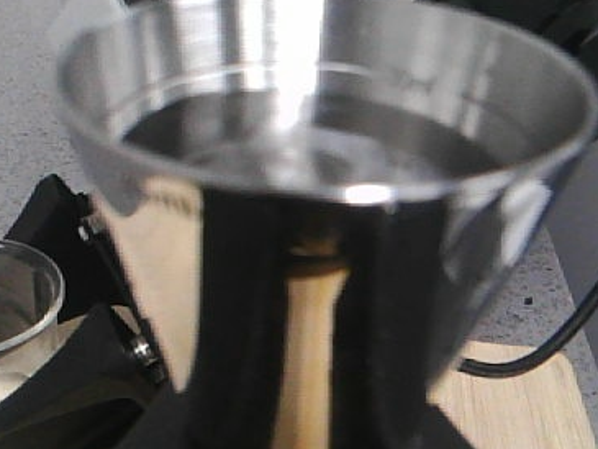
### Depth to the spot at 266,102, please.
0.101 metres from the camera.

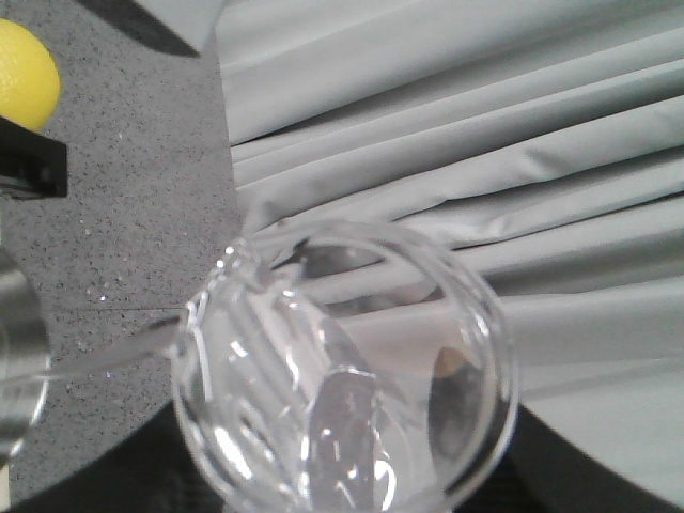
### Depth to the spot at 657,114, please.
0.502 metres from the camera.

